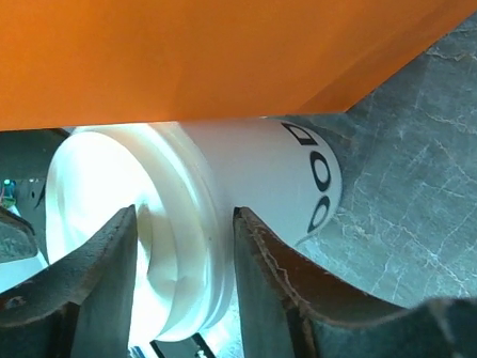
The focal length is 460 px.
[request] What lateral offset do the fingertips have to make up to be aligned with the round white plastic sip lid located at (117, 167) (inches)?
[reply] 0.9 inches to the left
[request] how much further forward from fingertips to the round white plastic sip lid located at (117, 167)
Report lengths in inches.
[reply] 0.6 inches
